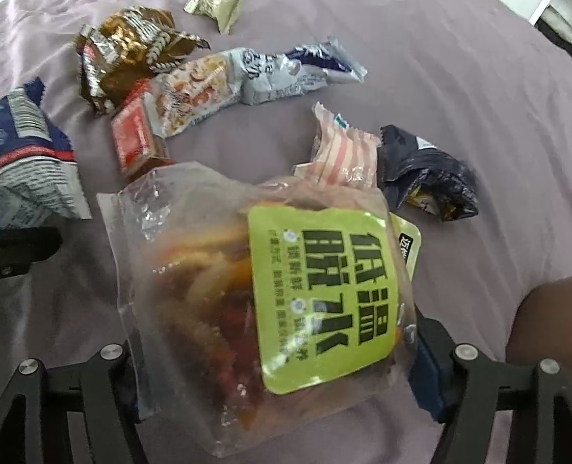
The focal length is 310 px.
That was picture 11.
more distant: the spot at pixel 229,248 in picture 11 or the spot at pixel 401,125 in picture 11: the spot at pixel 401,125 in picture 11
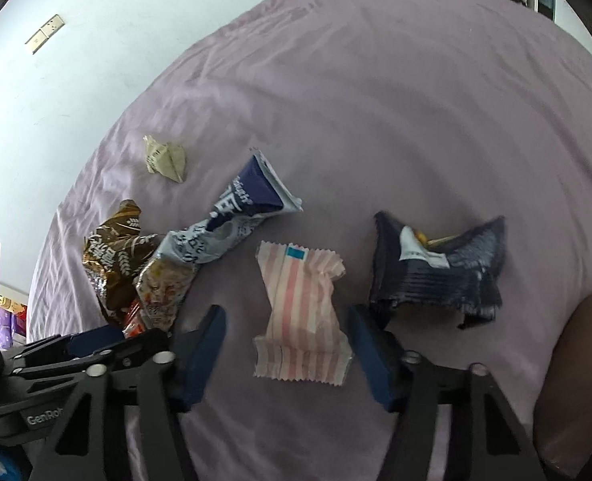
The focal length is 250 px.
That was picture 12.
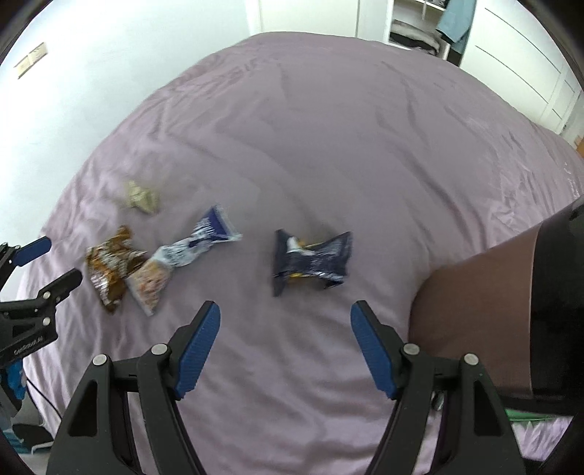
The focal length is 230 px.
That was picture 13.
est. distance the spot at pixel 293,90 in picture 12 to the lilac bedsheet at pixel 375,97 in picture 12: 7.0cm
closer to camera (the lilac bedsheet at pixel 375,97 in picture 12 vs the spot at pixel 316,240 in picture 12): the spot at pixel 316,240 in picture 12
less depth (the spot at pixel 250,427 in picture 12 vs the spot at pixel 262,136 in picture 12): the spot at pixel 250,427 in picture 12
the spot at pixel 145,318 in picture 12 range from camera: 13.2cm
